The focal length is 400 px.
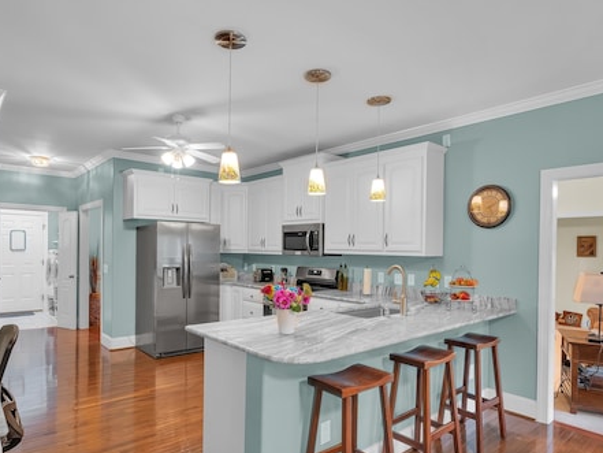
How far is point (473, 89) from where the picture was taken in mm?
3375

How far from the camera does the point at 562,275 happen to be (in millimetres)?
7393

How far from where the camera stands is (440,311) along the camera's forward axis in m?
3.51

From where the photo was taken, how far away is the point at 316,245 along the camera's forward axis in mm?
4985

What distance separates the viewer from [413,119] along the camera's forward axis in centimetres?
410

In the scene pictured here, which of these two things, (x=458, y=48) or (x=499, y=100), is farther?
(x=499, y=100)

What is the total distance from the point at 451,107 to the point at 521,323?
201cm

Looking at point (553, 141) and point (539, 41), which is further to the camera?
point (553, 141)

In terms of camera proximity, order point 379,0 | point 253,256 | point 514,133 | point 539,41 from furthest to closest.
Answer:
point 253,256 > point 514,133 > point 539,41 > point 379,0

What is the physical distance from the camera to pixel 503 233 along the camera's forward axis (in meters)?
3.72

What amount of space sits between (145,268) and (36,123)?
2085mm

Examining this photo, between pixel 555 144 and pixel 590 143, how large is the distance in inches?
9.3

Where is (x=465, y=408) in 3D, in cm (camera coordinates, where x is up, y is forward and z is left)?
(-147, 323, -132)

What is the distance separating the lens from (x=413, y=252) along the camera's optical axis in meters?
4.02

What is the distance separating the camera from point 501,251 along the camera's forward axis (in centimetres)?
373

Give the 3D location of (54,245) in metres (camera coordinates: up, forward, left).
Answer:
(-0.42, 8.47, 5.31)

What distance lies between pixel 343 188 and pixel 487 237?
1.60m

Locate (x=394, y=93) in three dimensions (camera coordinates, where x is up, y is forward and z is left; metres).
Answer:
(1.09, 3.45, -0.76)

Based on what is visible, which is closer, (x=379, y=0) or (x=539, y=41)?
(x=379, y=0)

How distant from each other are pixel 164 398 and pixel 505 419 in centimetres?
300

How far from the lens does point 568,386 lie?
4079 mm

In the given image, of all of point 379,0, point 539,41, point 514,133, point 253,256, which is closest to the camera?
point 379,0

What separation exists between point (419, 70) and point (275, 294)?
194 cm
